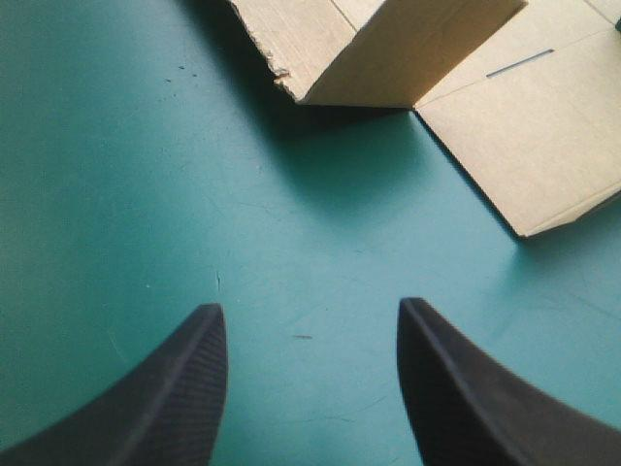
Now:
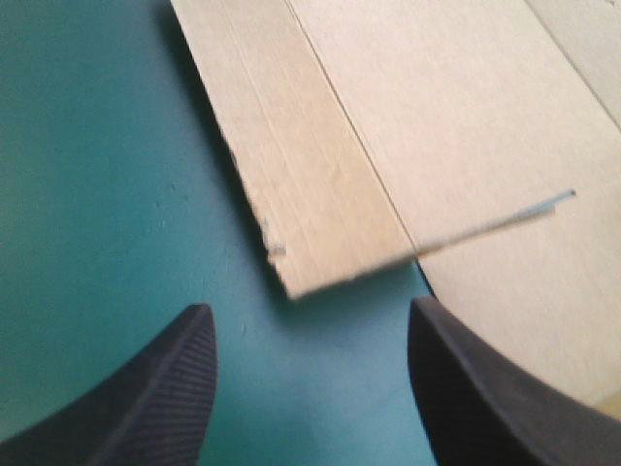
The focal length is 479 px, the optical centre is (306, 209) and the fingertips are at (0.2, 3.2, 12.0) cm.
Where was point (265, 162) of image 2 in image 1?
[264, 17]
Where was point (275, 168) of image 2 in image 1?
[273, 22]
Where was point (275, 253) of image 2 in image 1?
[281, 75]
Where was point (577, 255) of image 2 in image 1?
[562, 94]
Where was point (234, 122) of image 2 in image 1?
out of view
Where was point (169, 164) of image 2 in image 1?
[160, 54]
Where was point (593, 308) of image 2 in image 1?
[582, 132]
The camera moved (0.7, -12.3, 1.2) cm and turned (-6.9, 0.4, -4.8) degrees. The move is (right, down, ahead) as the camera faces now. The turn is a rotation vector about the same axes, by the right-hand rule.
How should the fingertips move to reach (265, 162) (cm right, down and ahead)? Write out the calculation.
Match in image 1: (264, 17)
Lens distortion: small
Corrected for the turn = (264, 17) rotated by (6.9, -0.4, 4.8) degrees = (278, -57)
Disparity in y = -57 − 162 = -219 px
Pixels from centre = -57 − 209 = -266 px
Depth = (focal length × move down − pixels from centre × move ahead) / disparity = (479 × (-12.3) − (-266) × 1.2) / (-219) = (-5891.7 − (-319.2)) / (-219) = -5572.5 / (-219) = 25.4 cm
Right of the camera = (x − centre x) × depth / focal length = (265 − 306) × 25.4 / 479 = -2.2 cm
Down from the camera = (y − centre y) × depth / focal length = (162 − 209) × 25.4 / 479 = -2.5 cm
From the fingertips = (right, down, depth) − fingertips = (-2.2, -2.5, 25.4) − (0.2, 3.2, 12.0) = (-2.4, -5.7, 13.4) cm
Between the fingers? no
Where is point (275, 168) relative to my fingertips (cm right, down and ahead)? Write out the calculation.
Match in image 1: (273, 22)
Lens distortion: small
Corrected for the turn = (273, 22) rotated by (6.9, -0.4, 4.8) degrees = (287, -51)
Disparity in y = -51 − 168 = -219 px
Pixels from centre = -51 − 209 = -260 px
Depth = (focal length × move down − pixels from centre × move ahead) / disparity = (479 × (-12.3) − (-260) × 1.2) / (-219) = (-5891.7 − (-312)) / (-219) = -5579.7 / (-219) = 25.5 cm
Right of the camera = (x − centre x) × depth / focal length = (275 − 306) × 25.5 / 479 = -1.7 cm
Down from the camera = (y − centre y) × depth / focal length = (168 − 209) × 25.5 / 479 = -2.2 cm
From the fingertips = (right, down, depth) − fingertips = (-1.7, -2.2, 25.5) − (0.2, 3.2, 12.0) = (-1.9, -5.4, 13.5) cm
Between the fingers? no
